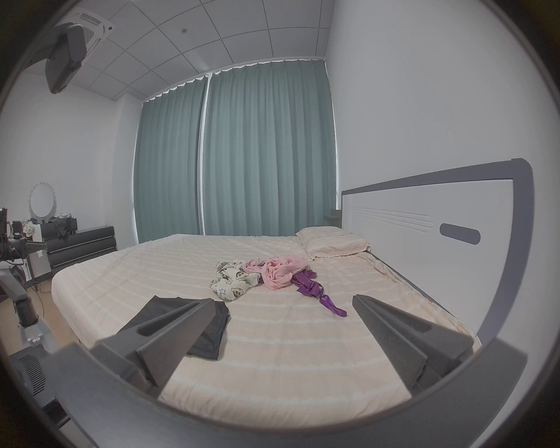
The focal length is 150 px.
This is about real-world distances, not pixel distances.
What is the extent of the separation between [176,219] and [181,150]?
1.03m

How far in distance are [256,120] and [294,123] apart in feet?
1.62

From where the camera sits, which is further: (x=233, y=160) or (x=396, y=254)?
(x=233, y=160)

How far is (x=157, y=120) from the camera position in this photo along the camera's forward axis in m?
1.79

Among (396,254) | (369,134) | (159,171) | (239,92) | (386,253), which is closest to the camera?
(396,254)

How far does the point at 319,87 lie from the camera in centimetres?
154.7

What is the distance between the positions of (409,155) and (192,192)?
2299 millimetres

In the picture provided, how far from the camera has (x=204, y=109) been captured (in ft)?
5.64

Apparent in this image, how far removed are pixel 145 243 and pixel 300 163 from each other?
195.6cm

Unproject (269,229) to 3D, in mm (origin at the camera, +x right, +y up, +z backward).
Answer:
(-120, -68, -1904)

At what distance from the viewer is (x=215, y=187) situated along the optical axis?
1.89 meters

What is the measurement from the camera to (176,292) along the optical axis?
1.707 feet

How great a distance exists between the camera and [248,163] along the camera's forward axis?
5.909 ft

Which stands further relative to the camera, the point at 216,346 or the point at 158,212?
the point at 158,212

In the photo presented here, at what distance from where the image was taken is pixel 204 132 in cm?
177.1

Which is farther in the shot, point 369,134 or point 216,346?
point 369,134

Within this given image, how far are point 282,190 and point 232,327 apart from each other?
5.313ft

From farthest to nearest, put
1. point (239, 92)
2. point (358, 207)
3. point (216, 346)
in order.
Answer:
point (239, 92)
point (358, 207)
point (216, 346)

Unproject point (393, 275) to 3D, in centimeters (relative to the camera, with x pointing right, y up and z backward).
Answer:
(53.4, -23.7, -58.7)

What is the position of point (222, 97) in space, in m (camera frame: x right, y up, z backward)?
(-0.812, 1.820, -1.682)

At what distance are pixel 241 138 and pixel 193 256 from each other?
155.2 centimetres

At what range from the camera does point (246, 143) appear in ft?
5.79

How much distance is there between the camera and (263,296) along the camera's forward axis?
541mm
